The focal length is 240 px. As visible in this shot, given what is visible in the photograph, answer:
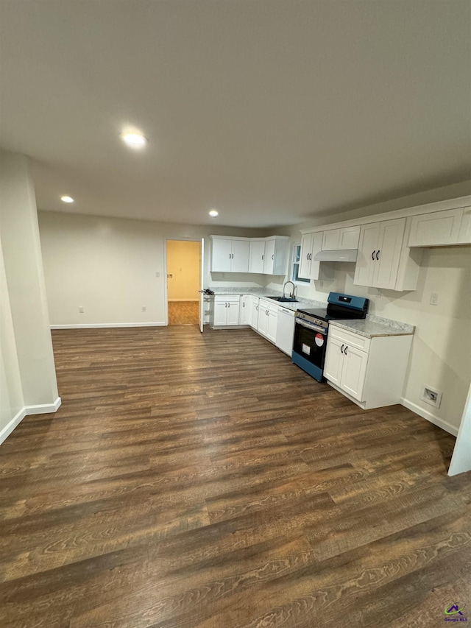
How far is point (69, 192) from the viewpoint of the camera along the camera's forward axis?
3.35 meters

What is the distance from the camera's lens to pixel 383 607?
1190 millimetres

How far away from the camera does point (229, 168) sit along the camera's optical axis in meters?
2.29

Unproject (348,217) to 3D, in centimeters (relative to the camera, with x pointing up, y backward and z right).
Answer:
(151, -382, 178)

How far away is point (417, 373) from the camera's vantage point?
2.81 m

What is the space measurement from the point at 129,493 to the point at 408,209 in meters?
3.62

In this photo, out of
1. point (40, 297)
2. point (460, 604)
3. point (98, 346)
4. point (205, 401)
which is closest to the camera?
point (460, 604)

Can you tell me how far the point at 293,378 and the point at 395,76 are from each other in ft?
10.4

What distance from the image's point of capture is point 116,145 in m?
1.92

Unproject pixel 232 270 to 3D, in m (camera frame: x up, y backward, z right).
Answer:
(1.07, -6.01, -0.06)

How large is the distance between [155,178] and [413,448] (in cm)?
375

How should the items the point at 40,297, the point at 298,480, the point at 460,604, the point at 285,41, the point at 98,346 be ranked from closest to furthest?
the point at 285,41 < the point at 460,604 < the point at 298,480 < the point at 40,297 < the point at 98,346

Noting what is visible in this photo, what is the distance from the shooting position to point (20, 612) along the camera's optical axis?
111 cm

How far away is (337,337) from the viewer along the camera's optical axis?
3.16 m

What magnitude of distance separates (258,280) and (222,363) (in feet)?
10.5

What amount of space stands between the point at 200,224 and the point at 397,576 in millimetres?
5924

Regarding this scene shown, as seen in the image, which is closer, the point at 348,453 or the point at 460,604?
the point at 460,604

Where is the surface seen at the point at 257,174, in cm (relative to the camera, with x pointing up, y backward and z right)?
(139, -242, 22)

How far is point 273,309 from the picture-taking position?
4824mm

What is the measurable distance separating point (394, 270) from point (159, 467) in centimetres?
310

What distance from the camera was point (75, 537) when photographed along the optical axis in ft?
4.73

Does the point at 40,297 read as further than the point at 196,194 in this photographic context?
No

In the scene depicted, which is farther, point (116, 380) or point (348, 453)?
point (116, 380)
